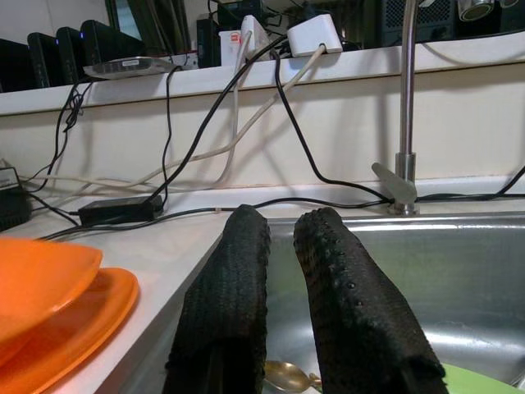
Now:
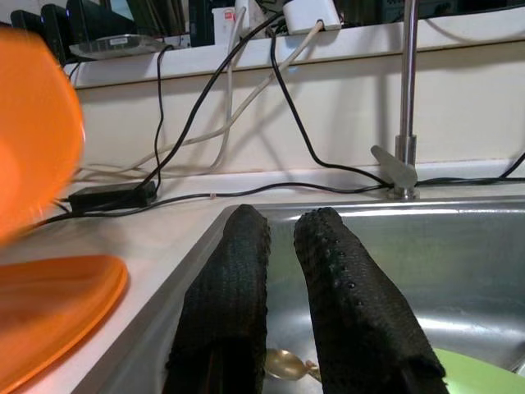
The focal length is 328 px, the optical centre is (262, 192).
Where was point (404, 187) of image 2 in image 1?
[405, 203]
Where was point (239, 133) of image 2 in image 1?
[244, 149]
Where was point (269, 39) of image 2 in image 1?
[273, 61]
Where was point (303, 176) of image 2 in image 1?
[306, 192]
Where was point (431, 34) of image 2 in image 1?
[429, 57]
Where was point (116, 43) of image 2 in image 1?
[128, 65]
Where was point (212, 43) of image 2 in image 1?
[219, 64]
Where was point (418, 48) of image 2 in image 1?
[416, 70]
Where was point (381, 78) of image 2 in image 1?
[381, 97]
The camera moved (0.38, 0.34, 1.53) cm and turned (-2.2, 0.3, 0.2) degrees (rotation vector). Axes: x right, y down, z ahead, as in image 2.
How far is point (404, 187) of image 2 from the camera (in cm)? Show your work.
In image 1: (405, 203)
Lens distortion: small
Corrected for the turn = (405, 203) rotated by (2.2, -0.3, -0.2) degrees = (403, 190)
Shift in y = 190 - 187 = 3 px, too small to triangulate
Depth ≈ 44.4 cm
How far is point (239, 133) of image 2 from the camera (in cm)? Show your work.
In image 1: (244, 149)
Lens distortion: small
Corrected for the turn = (244, 149) rotated by (2.2, -0.3, -0.2) degrees = (242, 136)
Shift in x = 242 - 239 = 3 px, too small to triangulate
Depth ≈ 55.3 cm
